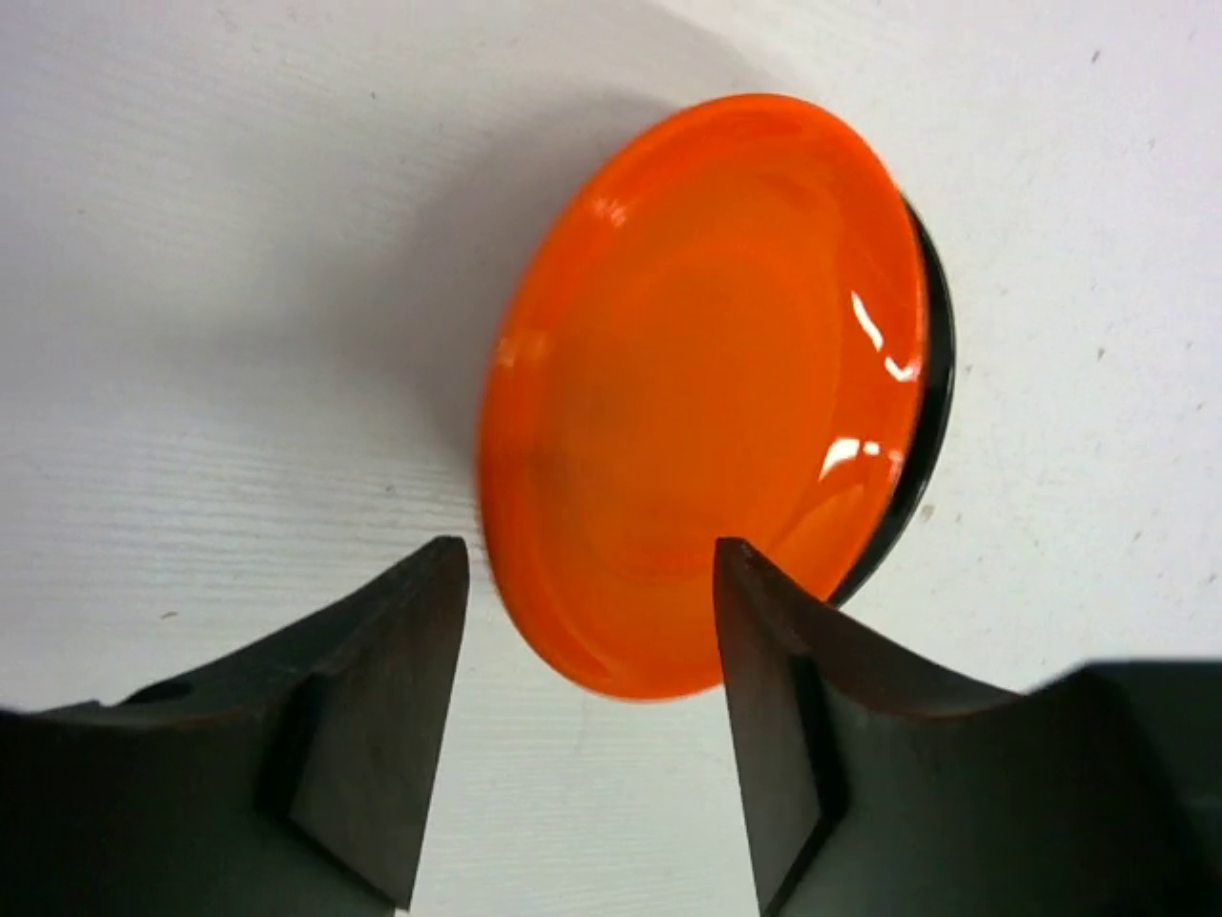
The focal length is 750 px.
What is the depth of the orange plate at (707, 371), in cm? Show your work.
Physical size ≈ 15.8 cm
Opposite edges: (595, 688), (809, 105)
Apparent size = √((809 − 595)² + (688 − 105)²) = 621 px
Depth = focal length × physical size ÷ apparent size = 750 × 15.8 ÷ 621 = 19.1 cm
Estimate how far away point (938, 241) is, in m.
0.247
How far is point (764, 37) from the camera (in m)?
0.205
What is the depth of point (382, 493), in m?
0.209
